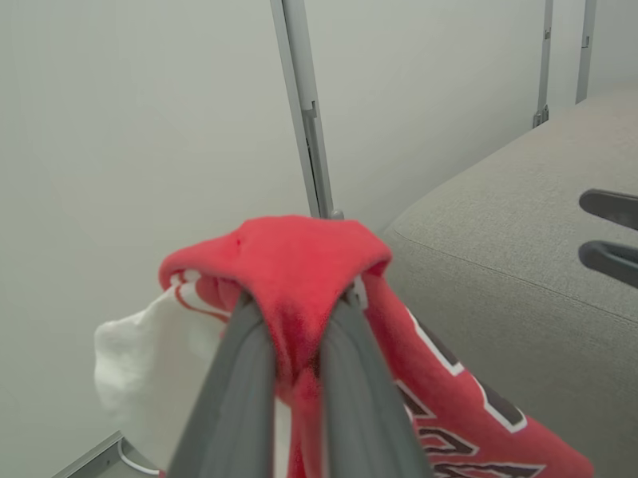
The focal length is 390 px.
Looking at this photo, what's the depth of the spot at pixel (306, 85)? around 75.2 centimetres
Looking at this photo, what's the depth of the spot at pixel (47, 453)? around 61.2 centimetres
Looking at this photo, what's the depth of the spot at pixel (233, 69)? around 64.2 centimetres
Looking at this photo, what's the depth of the spot at pixel (98, 29)? around 49.5 centimetres
Looking at this photo, what's the depth of the spot at pixel (491, 347)? around 49.9 centimetres
Looking at this photo, what's the depth of the spot at pixel (243, 96)? around 66.9 centimetres
Please estimate how far the spot at pixel (207, 61) lies from the spot at pixel (243, 96). around 8.6 centimetres
